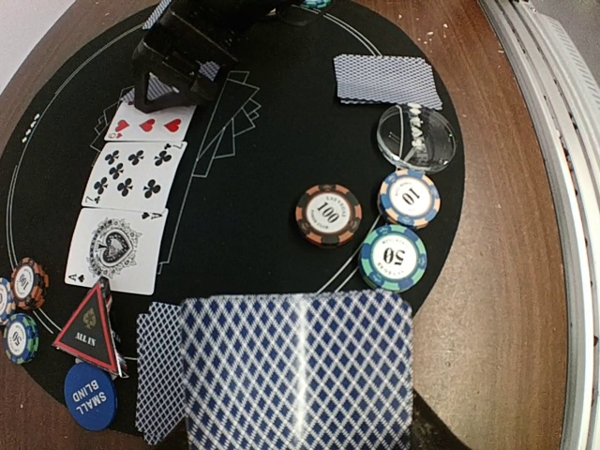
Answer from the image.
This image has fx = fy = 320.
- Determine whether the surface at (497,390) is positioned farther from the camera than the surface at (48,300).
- No
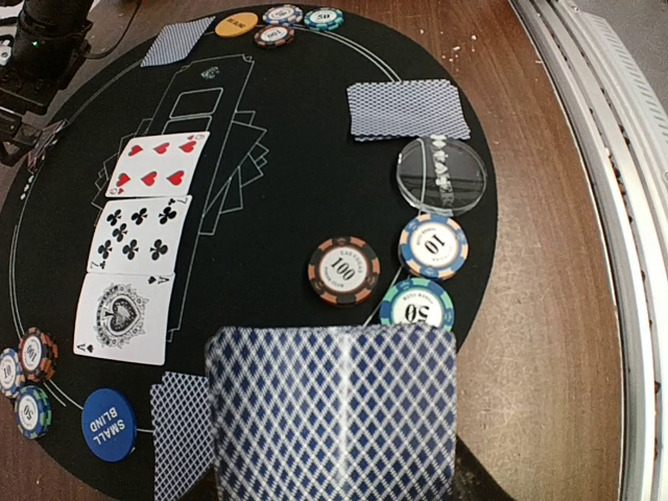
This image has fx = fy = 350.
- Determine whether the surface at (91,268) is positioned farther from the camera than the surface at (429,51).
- No
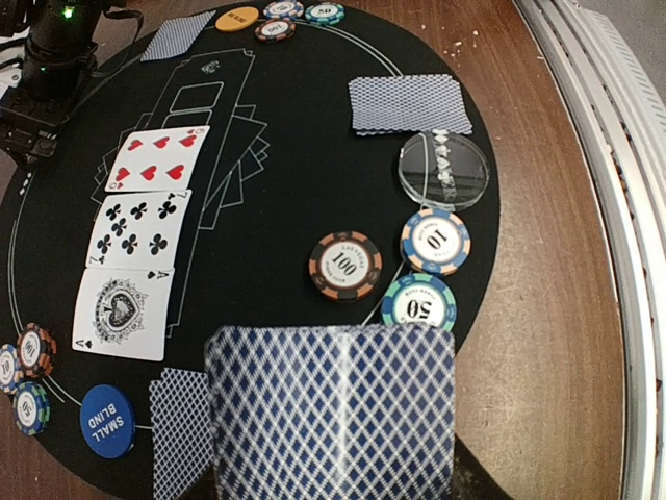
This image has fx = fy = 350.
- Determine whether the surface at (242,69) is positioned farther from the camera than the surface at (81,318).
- Yes
